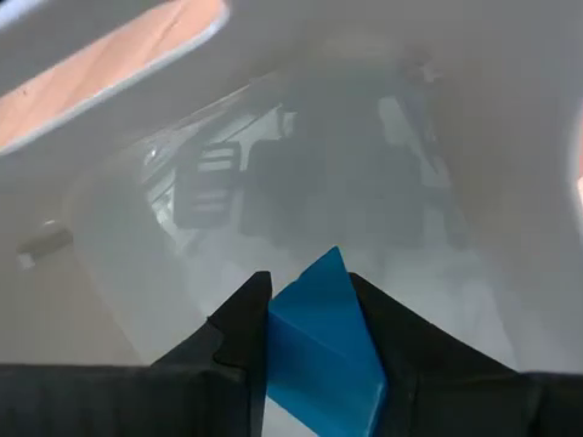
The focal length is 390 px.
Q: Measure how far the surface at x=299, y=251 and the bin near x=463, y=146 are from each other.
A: 6.4 centimeters.
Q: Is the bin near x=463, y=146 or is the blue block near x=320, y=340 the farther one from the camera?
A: The bin.
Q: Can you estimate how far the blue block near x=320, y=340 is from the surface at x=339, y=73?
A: 8.5 centimeters.
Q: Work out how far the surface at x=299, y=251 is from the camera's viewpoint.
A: 14.2 centimeters.
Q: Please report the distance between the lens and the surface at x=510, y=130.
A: 12.2 centimeters.
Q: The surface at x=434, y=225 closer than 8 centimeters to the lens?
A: No.
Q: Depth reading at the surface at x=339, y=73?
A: 12.6 centimeters.
